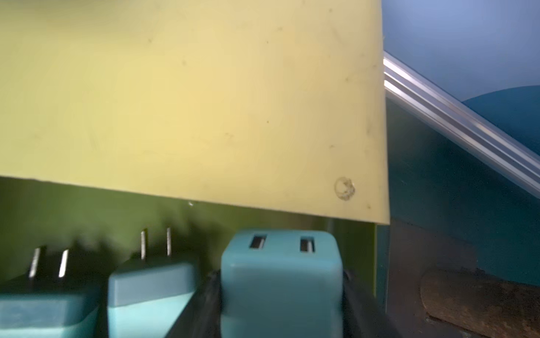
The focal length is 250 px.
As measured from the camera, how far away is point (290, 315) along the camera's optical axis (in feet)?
0.28

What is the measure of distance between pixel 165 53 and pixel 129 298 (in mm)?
105

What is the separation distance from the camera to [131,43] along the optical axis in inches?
3.71

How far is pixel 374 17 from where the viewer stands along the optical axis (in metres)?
0.13

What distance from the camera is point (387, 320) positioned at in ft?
0.26

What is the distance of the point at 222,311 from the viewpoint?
8.6 cm

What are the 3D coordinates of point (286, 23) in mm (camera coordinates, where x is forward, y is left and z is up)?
(116, -8, 66)

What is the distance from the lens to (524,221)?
41.2cm

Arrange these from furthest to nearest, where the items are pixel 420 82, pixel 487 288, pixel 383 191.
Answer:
pixel 420 82 → pixel 487 288 → pixel 383 191

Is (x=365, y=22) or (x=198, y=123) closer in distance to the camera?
(x=198, y=123)

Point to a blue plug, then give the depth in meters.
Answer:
(282, 307), 0.084 meters

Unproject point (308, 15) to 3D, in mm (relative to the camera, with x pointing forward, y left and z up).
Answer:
(121, -19, 72)

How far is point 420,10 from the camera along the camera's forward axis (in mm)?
288

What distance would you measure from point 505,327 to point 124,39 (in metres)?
0.36

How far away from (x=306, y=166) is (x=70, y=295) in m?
0.12

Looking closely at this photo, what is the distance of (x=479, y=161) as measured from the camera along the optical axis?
0.35 metres

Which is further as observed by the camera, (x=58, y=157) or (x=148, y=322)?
(x=148, y=322)

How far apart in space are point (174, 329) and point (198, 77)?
3.23 inches
